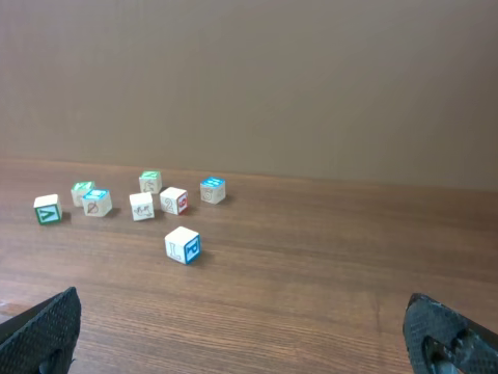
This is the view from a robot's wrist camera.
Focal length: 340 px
With an aperture of 0.9 inches, is the gripper too narrow for the pale cube at (x=175, y=195)? Yes or no?
Answer:
yes
How should the blue-faced cube at (x=182, y=239) be displaced, using the camera's left/right, up/down and forward/back directions, so that it sits where the pale cube at (x=175, y=195) is? I need it in inches.
Answer:
left 1.1 inches, up 1.9 inches, forward 4.1 inches
Estimate the width of the blue-faced cube at (x=182, y=239): is it above 0.8 inches? Yes or no?
Answer:
yes
